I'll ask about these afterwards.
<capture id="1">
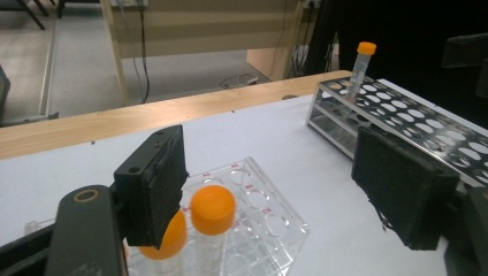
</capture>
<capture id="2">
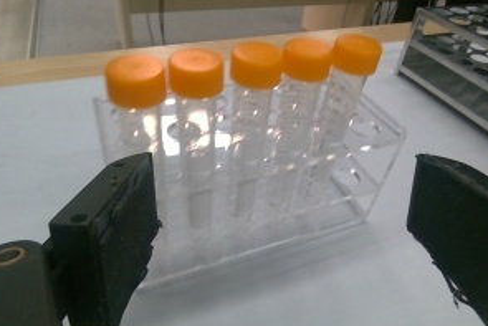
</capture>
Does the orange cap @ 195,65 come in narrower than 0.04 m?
Yes
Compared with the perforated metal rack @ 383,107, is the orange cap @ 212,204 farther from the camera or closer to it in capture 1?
closer
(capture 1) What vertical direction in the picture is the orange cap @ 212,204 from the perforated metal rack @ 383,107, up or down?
down
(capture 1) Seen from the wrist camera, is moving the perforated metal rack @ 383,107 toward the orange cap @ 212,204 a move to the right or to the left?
left
